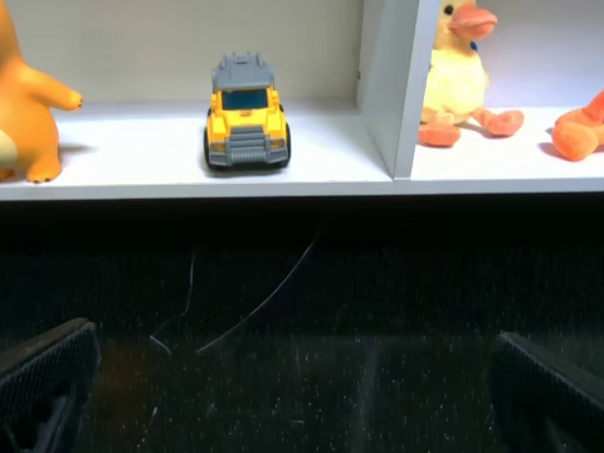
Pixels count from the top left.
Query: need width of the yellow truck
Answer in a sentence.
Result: A grasp on the yellow truck requires a jaw opening of about 5.3 centimeters.
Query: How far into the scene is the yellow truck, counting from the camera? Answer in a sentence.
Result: The yellow truck appears at a camera distance of 28.2 centimeters.
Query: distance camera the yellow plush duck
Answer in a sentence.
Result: From where the picture was taken, the yellow plush duck is about 33.4 centimeters away.
